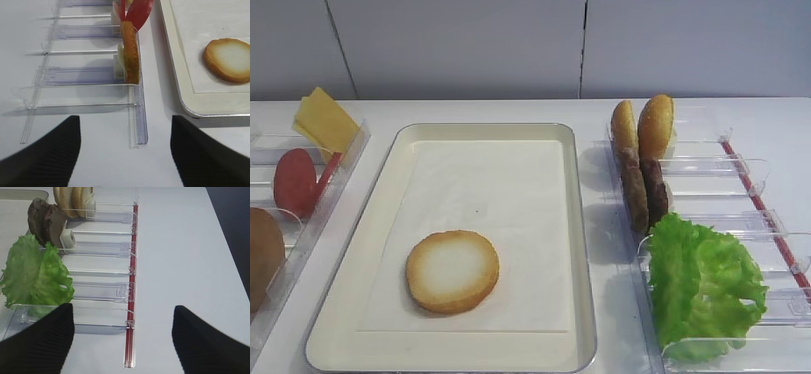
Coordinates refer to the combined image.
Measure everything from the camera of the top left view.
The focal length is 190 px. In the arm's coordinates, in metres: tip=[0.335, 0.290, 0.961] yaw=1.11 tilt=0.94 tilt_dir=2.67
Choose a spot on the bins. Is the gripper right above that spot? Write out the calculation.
Bins: pixel (84, 76)
Spot straight below the gripper: (124, 169)
Offset right in the picture ≈ -0.071 m
Offset up in the picture ≈ 0.157 m
Picture right, in the arm's axes = (cos(yaw), sin(yaw)) = (cos(1.11), sin(1.11)) = (0.445, 0.896)
Picture up, in the arm's axes = (-sin(yaw), cos(yaw)) = (-0.896, 0.445)
Move = offset right × picture right + offset up × picture up = -0.071 × (0.445, 0.896) + 0.157 × (-0.896, 0.445) = (-0.172, 0.006) m
Goal = tip + move = (0.335, 0.290) + (-0.172, 0.006) = (0.163, 0.296) m
Distance to move = √((-0.172)² + 0.006²) = 0.172 m
Lined up (within 0.02 m)? 0.172 ≥ 0.02, so no
